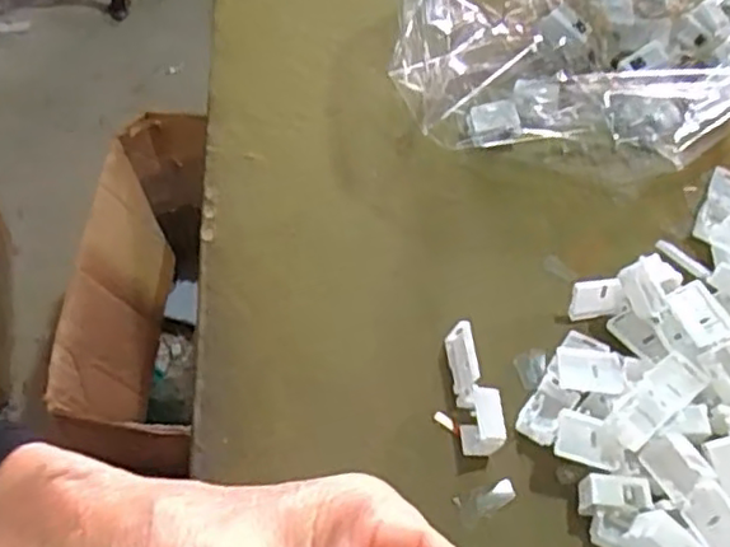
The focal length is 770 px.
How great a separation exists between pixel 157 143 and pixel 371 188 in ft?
2.086

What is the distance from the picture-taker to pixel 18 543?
0.205 meters

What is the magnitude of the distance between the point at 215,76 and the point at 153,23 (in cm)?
112.8

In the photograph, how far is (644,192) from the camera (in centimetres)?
41.3

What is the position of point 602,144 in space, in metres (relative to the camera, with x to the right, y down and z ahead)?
(0.128, -0.069, 0.413)

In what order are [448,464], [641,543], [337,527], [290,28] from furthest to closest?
1. [290,28]
2. [448,464]
3. [641,543]
4. [337,527]

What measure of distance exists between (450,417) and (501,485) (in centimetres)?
3.4

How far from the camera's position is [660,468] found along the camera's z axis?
0.318 metres

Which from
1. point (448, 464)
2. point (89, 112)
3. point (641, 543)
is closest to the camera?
point (641, 543)

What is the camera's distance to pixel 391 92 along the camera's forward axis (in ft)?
1.441

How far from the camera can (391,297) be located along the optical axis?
361mm

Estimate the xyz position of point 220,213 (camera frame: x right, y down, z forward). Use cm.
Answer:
(-7.1, -3.0, 37.7)

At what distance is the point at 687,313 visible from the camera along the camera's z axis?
0.347 meters

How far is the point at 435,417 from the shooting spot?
0.329 m

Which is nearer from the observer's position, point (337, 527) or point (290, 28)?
point (337, 527)

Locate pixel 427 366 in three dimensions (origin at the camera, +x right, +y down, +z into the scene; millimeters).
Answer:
(28, 41, 340)

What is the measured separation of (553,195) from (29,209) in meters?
1.057

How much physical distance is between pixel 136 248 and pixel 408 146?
55.6 cm

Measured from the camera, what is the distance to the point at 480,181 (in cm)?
40.9

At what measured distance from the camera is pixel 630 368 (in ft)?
1.095

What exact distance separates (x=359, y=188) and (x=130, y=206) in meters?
0.564

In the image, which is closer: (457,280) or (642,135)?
(457,280)

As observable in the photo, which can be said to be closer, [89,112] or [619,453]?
[619,453]
